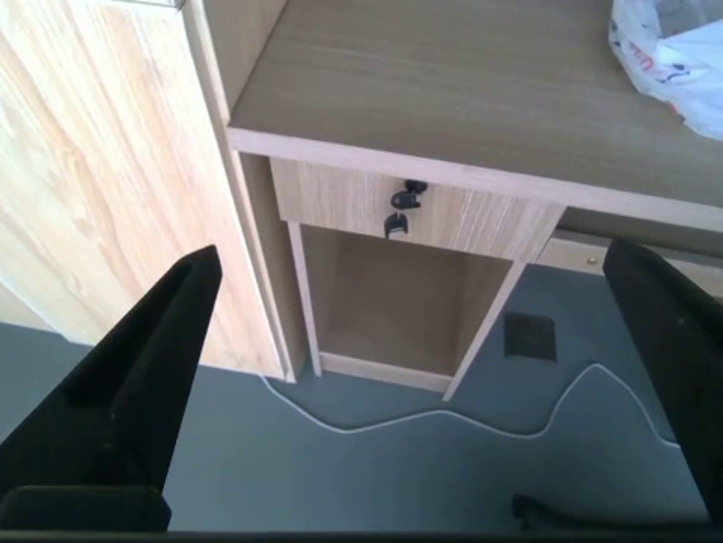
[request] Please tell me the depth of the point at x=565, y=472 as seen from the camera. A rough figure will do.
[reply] 100 cm
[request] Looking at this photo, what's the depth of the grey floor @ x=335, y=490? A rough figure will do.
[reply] 96 cm
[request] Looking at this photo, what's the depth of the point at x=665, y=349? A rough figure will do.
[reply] 11 cm
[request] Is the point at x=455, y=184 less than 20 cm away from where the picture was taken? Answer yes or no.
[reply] no
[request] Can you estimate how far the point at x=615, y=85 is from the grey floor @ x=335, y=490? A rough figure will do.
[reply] 84 cm
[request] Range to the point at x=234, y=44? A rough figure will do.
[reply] 42 cm
